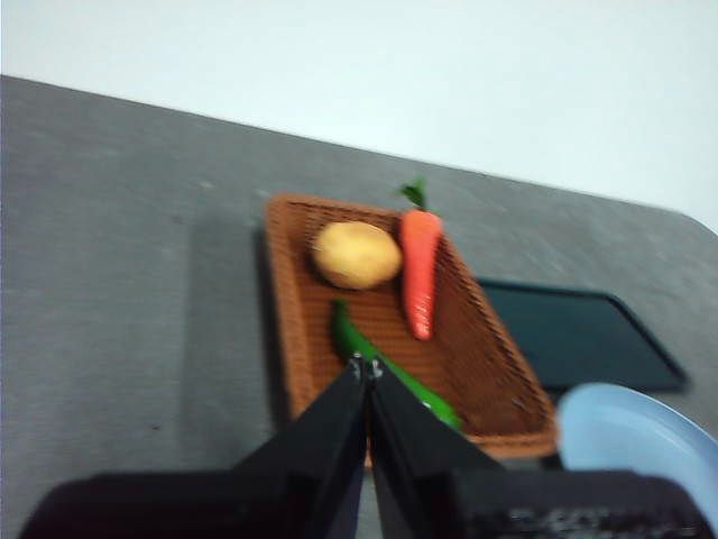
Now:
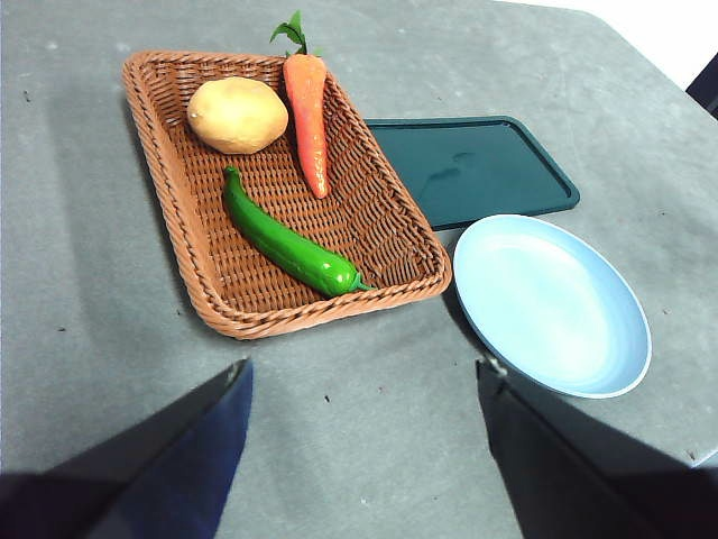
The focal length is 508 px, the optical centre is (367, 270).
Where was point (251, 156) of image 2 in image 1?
[360, 292]
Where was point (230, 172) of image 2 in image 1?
[340, 303]
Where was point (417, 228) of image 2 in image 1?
[525, 382]
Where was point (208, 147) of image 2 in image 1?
[321, 280]
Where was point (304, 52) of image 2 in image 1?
[422, 209]
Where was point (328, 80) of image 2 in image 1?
[441, 235]
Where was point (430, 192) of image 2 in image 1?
[530, 353]
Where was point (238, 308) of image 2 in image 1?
hidden
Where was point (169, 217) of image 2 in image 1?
[288, 329]
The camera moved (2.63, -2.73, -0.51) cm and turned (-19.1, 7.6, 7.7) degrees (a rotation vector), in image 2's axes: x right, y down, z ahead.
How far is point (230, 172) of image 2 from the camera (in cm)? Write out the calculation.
Match in image 1: (340, 303)
Lens distortion: small
Without the rotation = (340, 303) rotated by (19.1, -7.6, -7.7) degrees = (262, 138)
Parallax in y = 138 - 172 = -34 px
Pixels from centre = 138 - 270 = -132 px
Depth = (focal length * move down - pixels from centre * move ahead) / parallax = (508 * (-2.73) - (-132) * (-0.51)) / (-34) = (-1386.84 - 67.32) / (-34) = -1454.16 / (-34) = 42.8 cm
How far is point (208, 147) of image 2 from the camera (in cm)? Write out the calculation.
Match in image 1: (321, 280)
Lens distortion: small
Without the rotation = (321, 280) rotated by (19.1, -7.6, -7.7) degrees = (237, 115)
Parallax in y = 115 - 147 = -32 px
Pixels from centre = 115 - 270 = -155 px
Depth = (focal length * move down - pixels from centre * move ahead) / parallax = (508 * (-2.73) - (-155) * (-0.51)) / (-32) = (-1386.84 - 79.05) / (-32) = -1465.89 / (-32) = 45.8 cm
